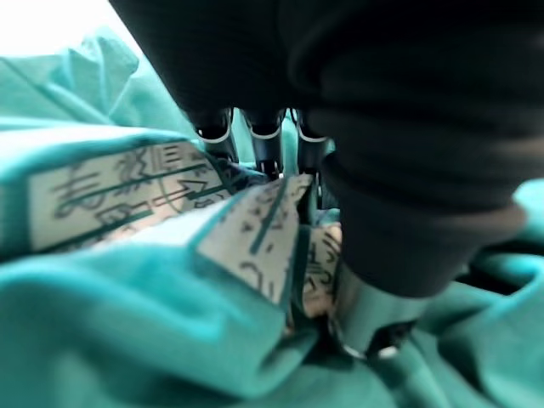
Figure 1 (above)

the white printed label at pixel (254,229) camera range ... 3 inches
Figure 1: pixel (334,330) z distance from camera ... 3 inches
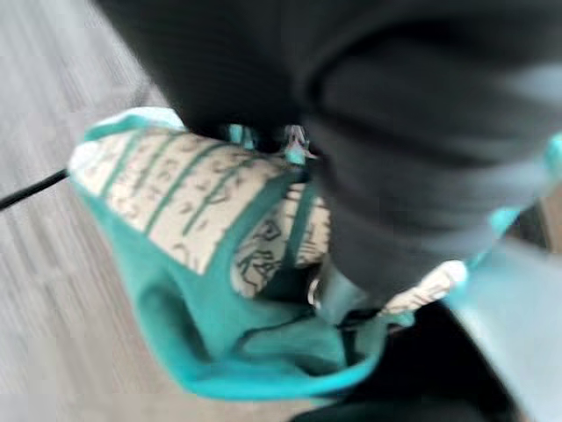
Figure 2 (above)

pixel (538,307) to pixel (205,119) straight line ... 7 inches
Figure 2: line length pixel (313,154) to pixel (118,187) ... 3 inches
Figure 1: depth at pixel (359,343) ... 3 inches
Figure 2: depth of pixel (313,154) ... 4 inches
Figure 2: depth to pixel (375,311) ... 4 inches
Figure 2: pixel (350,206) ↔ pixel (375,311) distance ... 2 inches
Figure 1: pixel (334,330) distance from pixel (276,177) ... 3 inches
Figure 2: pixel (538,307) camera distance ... 5 inches
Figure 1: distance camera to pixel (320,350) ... 3 inches
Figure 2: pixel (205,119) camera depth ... 4 inches
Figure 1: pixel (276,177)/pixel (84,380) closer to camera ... pixel (84,380)
